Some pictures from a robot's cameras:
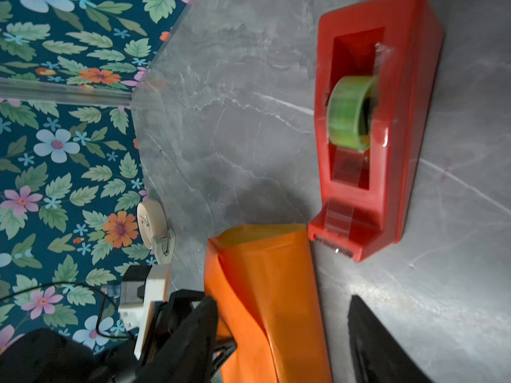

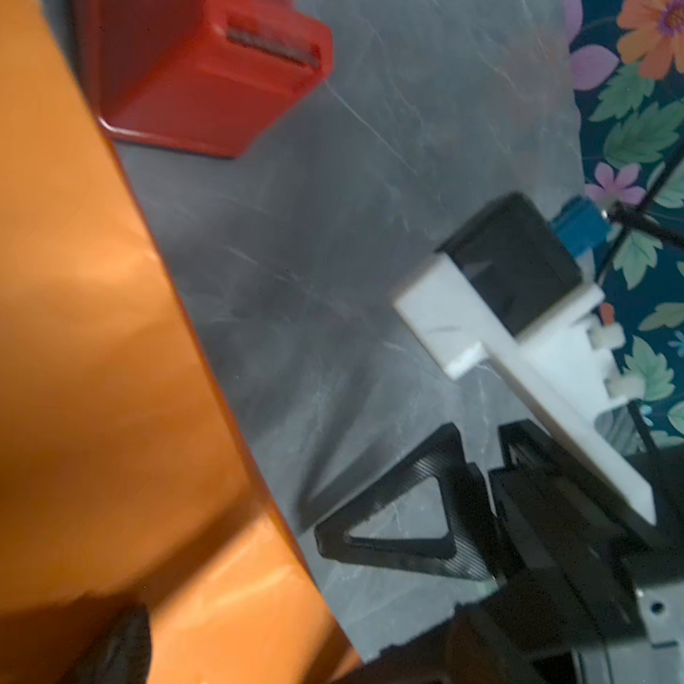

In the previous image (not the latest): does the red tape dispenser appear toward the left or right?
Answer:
right
